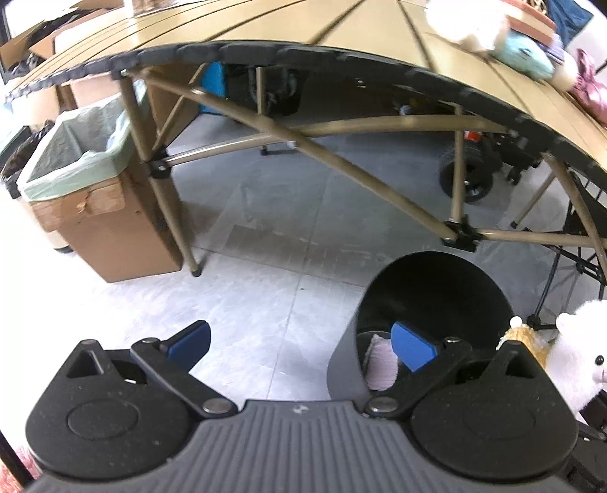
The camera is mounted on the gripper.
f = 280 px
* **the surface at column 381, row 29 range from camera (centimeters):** 15.0
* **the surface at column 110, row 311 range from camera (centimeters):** 53.0
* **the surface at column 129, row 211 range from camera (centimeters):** 40.5
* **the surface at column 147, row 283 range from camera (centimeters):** 57.5
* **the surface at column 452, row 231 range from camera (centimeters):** 28.5
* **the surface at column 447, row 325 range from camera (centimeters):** 39.5
